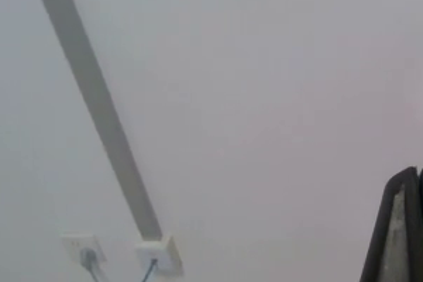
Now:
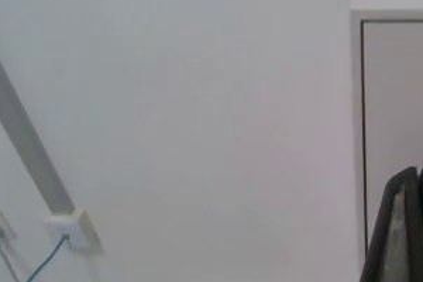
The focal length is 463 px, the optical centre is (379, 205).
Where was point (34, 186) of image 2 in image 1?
[130, 215]
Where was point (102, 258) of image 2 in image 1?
[182, 279]
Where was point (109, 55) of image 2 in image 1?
[214, 101]
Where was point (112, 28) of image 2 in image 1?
[220, 78]
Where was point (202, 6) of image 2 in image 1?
[305, 58]
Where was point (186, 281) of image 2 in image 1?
out of view
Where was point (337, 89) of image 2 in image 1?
[421, 131]
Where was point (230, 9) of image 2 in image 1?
[331, 61]
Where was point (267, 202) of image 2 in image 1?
[343, 230]
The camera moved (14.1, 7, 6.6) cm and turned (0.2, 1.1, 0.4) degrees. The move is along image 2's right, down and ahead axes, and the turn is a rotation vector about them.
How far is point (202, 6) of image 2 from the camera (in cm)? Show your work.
Same point in image 1: (305, 58)
Lens distortion: small
Without the rotation = (305, 58) rotated by (-0.2, -1.1, -0.4) degrees = (295, 60)
Disparity in x = 295 - 202 = 93 px
Pixels from centre = 295 - 379 = -84 px
Depth = (focal length · move right - pixels from centre · move ahead) / disparity = (463 · 14.1 - (-84) · 6.6) / 93 = (6528.3 - (-554.4)) / 93 = 7082.7 / 93 = 76.2 cm
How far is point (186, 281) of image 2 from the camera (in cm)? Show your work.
Same point in image 1: out of view, so can't triangulate
Estimated depth ≈ 115.3 cm
